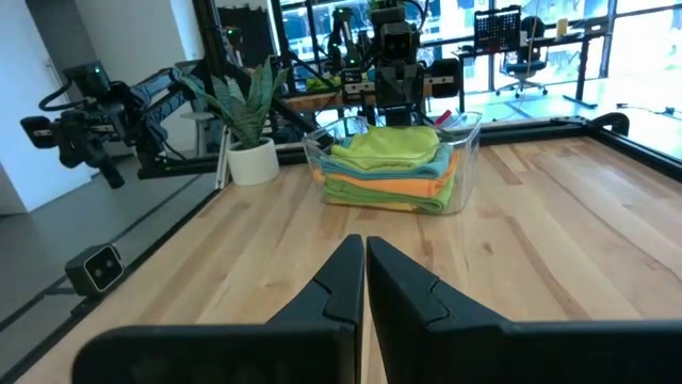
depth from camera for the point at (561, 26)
352.2 cm.

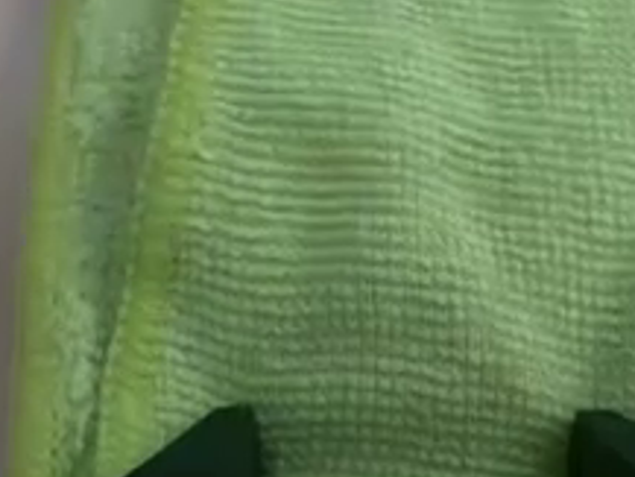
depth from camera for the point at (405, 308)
10.3 cm.

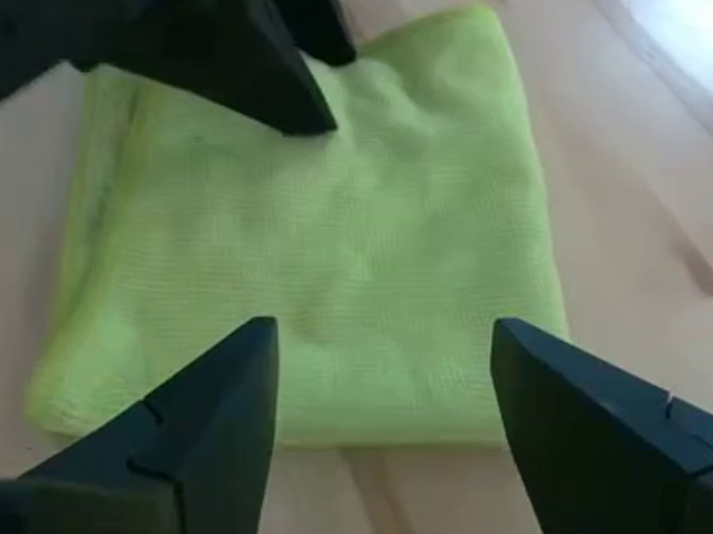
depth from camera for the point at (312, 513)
16.6 cm.

